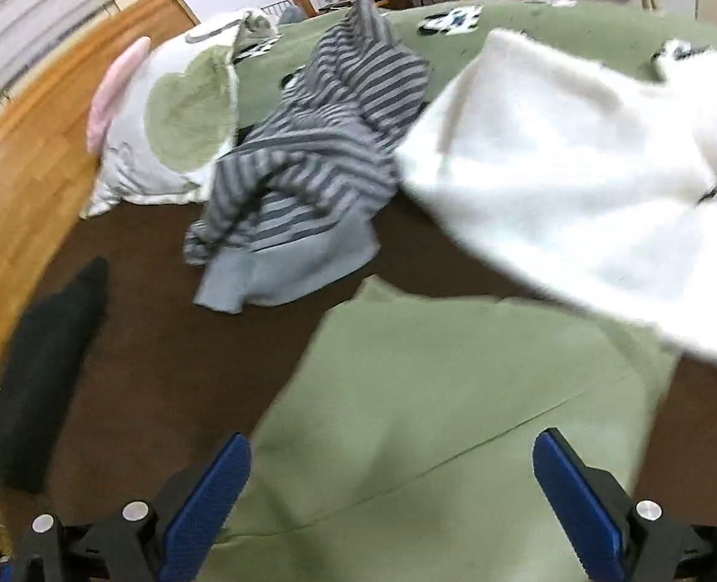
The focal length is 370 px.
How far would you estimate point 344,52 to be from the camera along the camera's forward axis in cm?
46.1

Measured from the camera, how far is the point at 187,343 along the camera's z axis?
17.20 inches

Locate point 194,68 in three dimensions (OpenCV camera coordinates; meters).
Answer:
(-0.310, -0.417, 0.557)

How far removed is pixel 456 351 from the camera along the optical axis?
24.3 cm

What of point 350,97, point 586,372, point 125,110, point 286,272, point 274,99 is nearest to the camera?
point 586,372

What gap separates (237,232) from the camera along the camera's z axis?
16.59 inches

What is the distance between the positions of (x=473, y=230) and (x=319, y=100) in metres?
0.281

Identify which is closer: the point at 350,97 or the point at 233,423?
the point at 233,423

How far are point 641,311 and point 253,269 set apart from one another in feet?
1.278

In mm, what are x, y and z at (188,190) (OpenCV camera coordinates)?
(-319, -193, 635)

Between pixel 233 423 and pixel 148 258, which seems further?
pixel 148 258

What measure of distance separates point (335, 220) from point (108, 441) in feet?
1.353

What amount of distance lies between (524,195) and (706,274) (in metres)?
0.200

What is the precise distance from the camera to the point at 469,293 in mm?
348

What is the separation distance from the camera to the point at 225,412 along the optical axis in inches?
14.23

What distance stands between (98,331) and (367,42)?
2.012 ft

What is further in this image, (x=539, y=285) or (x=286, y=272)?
(x=286, y=272)

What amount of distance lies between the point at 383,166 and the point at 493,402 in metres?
0.302

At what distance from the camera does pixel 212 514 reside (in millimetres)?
79

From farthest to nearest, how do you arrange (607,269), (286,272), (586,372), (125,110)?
(125,110) → (286,272) → (607,269) → (586,372)

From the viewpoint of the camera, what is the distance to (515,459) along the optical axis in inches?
7.43

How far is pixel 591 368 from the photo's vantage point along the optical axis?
0.671ft

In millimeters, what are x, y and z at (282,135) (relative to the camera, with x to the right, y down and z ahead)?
(-82, -166, 368)
